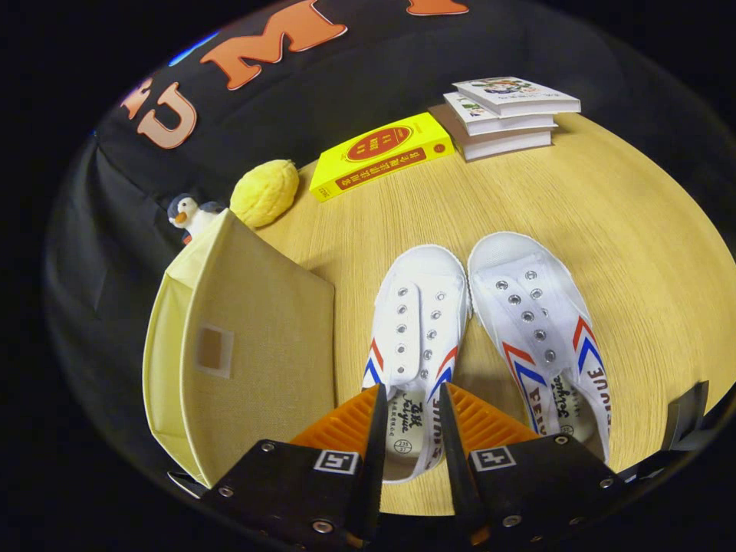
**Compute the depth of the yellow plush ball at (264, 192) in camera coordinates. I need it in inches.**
I'd say 17.9 in.

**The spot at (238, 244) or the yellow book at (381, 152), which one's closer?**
The spot at (238, 244) is closer to the camera.

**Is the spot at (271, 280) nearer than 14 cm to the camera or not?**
no

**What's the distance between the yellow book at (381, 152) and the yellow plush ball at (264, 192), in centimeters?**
They're about 24.4 cm apart.

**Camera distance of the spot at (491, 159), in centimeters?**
I'd say 32.6 cm.

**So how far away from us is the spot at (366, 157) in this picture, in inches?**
The spot at (366, 157) sits about 16.2 in away.

